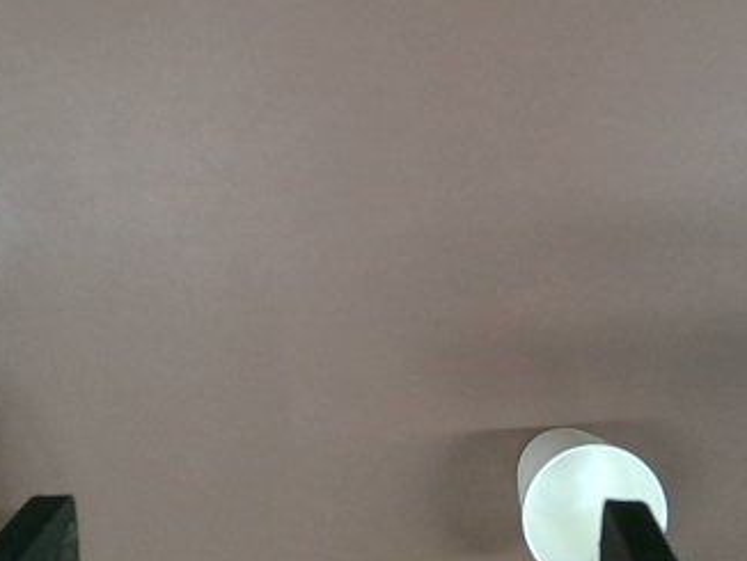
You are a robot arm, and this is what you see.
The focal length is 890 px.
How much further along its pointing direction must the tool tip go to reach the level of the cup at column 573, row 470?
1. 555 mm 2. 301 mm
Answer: 2
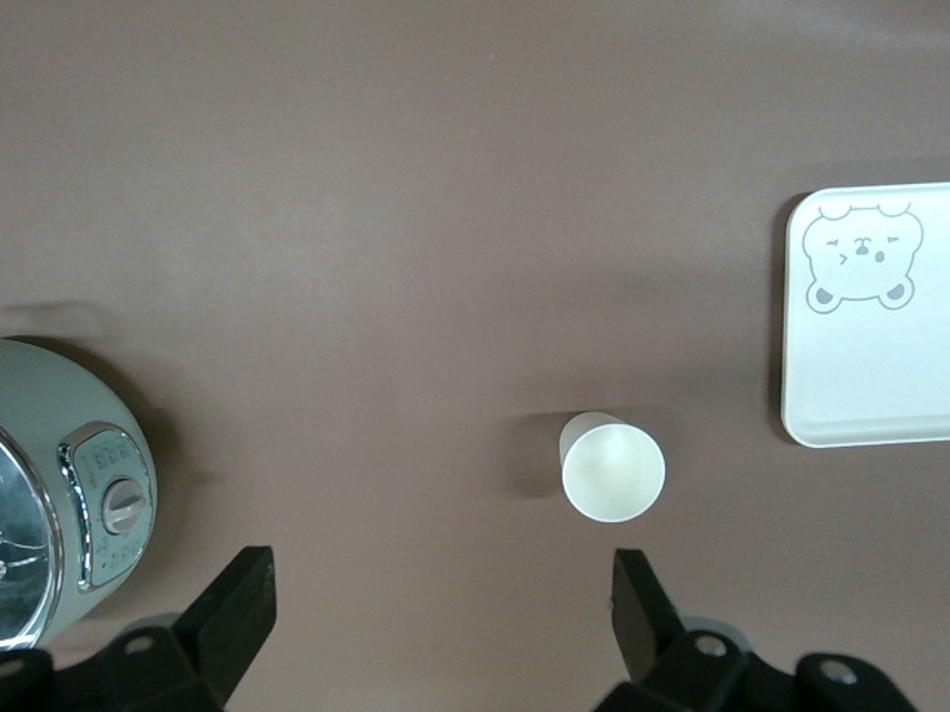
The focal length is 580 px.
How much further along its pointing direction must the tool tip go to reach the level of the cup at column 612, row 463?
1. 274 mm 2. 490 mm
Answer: 1
